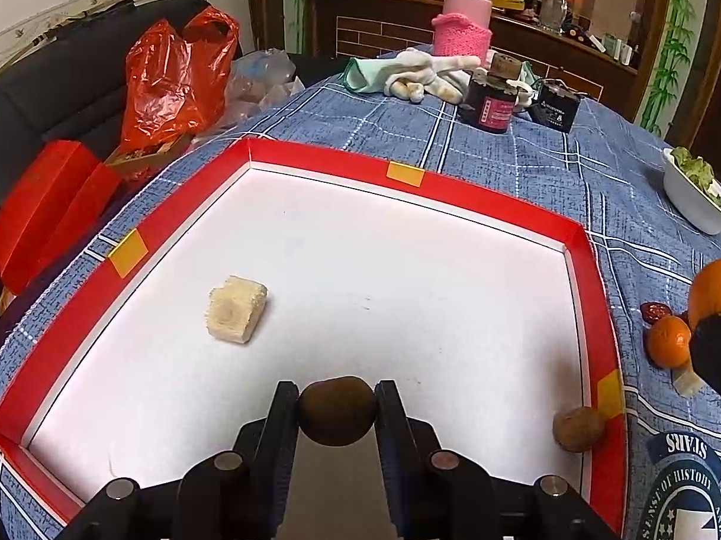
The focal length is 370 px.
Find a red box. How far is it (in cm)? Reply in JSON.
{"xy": [45, 204], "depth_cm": 50.7}
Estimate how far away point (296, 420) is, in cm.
10.6
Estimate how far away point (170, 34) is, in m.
0.612
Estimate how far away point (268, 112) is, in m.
0.341
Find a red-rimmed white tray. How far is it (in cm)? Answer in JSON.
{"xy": [412, 175], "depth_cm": 23.7}
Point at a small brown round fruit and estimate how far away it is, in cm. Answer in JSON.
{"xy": [337, 410], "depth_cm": 10.7}
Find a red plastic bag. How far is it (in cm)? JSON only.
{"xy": [176, 80], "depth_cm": 65.0}
